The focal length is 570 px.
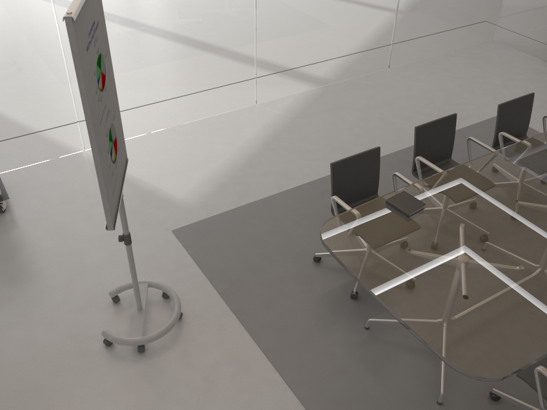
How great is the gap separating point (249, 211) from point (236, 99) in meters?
1.80

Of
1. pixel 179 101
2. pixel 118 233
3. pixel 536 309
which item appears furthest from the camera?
pixel 179 101

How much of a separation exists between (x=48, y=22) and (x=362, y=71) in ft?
11.8

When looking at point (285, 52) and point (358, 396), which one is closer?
point (358, 396)

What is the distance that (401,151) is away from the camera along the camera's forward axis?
5434 millimetres

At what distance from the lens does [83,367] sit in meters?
3.41

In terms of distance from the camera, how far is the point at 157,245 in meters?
4.31

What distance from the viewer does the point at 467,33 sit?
7440 mm

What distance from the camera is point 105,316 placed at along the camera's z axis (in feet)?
12.2

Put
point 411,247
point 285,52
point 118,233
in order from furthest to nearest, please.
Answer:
point 285,52, point 118,233, point 411,247

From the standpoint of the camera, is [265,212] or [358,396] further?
[265,212]

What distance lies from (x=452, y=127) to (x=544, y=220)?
3.90 feet

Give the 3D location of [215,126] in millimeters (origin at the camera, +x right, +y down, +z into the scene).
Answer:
(-584, -791, 5780)

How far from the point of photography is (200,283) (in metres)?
3.99

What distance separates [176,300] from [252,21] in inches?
123

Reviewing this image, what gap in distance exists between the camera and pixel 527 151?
4082 mm

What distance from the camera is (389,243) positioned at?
3.25 metres

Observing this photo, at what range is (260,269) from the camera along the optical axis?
4106 mm

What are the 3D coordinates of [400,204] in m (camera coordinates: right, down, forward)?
(0.77, -0.01, 3.50)

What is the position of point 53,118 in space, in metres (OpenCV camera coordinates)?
(-1.95, -0.77, 5.04)

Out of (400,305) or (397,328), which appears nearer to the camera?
(400,305)

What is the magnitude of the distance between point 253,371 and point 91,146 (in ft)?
5.49

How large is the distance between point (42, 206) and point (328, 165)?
249cm
